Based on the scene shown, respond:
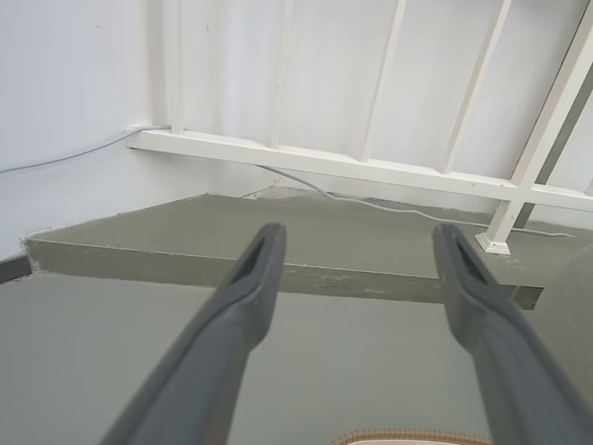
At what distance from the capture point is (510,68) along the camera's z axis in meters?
0.891

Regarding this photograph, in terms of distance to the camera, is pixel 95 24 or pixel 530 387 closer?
pixel 530 387

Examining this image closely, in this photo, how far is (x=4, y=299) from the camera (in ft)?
2.332

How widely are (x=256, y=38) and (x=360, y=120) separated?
33.1 cm

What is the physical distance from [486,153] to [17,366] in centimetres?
113.8

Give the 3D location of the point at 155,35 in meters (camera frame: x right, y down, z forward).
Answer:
(-0.251, -0.335, 0.689)

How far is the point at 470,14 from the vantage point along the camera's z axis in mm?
835

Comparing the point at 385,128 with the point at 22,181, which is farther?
the point at 385,128

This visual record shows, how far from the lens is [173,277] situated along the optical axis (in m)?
0.779

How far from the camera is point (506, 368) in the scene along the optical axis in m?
0.064

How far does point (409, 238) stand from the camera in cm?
90.3

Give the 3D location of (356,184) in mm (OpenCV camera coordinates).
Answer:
(171, -107, 1045)

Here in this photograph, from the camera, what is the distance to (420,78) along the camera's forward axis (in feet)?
3.030

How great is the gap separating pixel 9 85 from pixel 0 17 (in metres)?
0.096

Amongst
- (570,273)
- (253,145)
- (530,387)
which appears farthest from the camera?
(253,145)

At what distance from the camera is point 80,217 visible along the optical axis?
2.575 ft

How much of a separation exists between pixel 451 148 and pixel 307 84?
0.402m

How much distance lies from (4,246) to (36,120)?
24.1 cm

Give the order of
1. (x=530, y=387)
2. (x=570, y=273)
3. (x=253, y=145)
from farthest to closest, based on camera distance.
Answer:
(x=253, y=145) → (x=570, y=273) → (x=530, y=387)

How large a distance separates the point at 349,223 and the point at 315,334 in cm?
31.4

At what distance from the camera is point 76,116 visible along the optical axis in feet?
2.232

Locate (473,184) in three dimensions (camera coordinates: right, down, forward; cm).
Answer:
(40.3, -8.6, 80.3)
